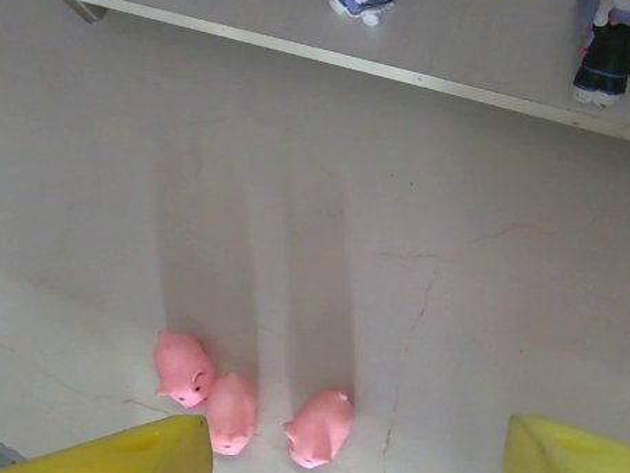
Relative to the pig at x=317, y=431, how far left/right, up/down and forward/back is the dark purple-black figurine at x=626, y=21, using the camera's directions? -> right 13.8 cm, then up 20.0 cm, then back 6.6 cm
Can you tell me if the pig is narrow enough for a gripper that opens to 7 cm? Return a boolean. -> true
